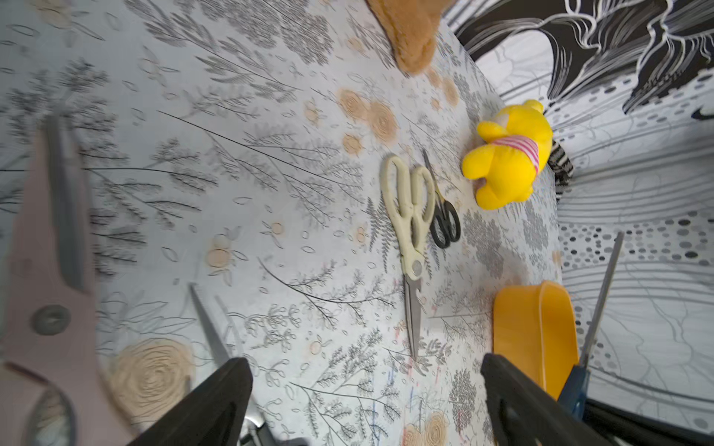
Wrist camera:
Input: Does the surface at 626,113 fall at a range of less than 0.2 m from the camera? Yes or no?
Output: no
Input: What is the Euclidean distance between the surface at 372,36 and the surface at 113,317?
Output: 0.314 m
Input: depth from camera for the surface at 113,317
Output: 0.126 m
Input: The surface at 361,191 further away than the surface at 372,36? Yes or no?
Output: no
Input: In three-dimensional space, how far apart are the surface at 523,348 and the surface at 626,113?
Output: 0.531 m
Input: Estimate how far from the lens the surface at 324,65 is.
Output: 0.231 m
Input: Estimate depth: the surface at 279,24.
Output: 0.206 m
